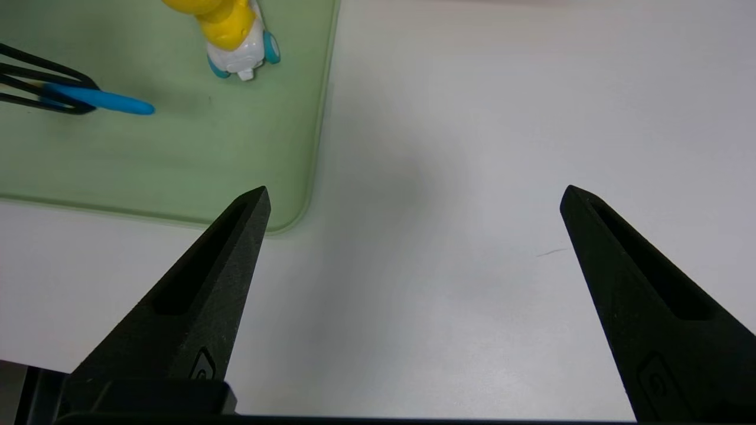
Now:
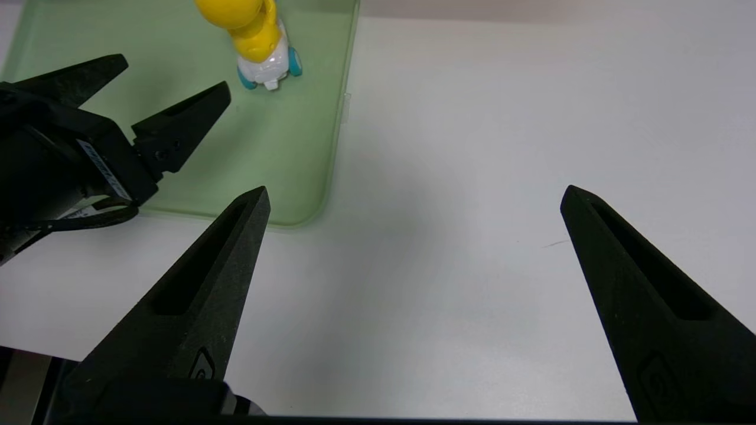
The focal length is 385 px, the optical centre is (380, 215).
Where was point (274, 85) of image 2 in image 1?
[249, 75]
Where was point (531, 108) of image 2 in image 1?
[530, 100]
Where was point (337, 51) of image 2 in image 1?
[318, 35]
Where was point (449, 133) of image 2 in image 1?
[442, 128]
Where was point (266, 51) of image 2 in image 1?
[238, 38]
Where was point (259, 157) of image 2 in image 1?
[236, 156]
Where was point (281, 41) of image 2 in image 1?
[255, 25]
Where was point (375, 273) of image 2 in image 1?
[364, 280]
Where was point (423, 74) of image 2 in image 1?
[413, 62]
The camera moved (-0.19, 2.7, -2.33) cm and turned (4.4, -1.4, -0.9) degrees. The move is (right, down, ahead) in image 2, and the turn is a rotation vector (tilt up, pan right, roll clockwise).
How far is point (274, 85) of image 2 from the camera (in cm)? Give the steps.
In image 1: (249, 75)
Lens distortion: small
With the camera's turn undone = (249, 75) rotated by (-4.4, 1.4, 0.9) degrees = (264, 107)
Shift in y = 107 − 85 = 22 px
Pixels from centre = 107 − 215 = -108 px
Depth = (focal length × move down − pixels from centre × move ahead) ÷ shift = (385 × 2.7 − (-108) × (-2.33)) ÷ 22 = (1039.5 − 251.64) ÷ 22 = 787.86 ÷ 22 = 35.8 cm
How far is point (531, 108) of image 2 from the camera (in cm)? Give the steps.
In image 1: (530, 100)
Lens distortion: small
With the camera's turn undone = (530, 100) rotated by (-4.4, 1.4, 0.9) degrees = (539, 133)
Shift in y = 133 − 108 = 25 px
Pixels from centre = 133 − 215 = -82 px
Depth = (focal length × move down − pixels from centre × move ahead) ÷ shift = (385 × 2.7 − (-82) × (-2.33)) ÷ 25 = (1039.5 − 191.06) ÷ 25 = 848.44 ÷ 25 = 33.9 cm
